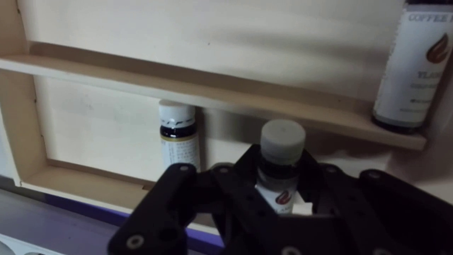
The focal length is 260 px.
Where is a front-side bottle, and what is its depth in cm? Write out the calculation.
Location: (282, 131)
Edges: (258, 163), (298, 169)
Apparent span = √((298 − 258)² + (169 − 163)²) = 40 px
True span ≈ 2.1 cm
Distance = focal length × true span ÷ apparent span = 260 × 2.1 ÷ 40 = 13.7 cm
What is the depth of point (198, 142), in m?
0.170
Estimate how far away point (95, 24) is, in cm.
15.6
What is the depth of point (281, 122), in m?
0.135
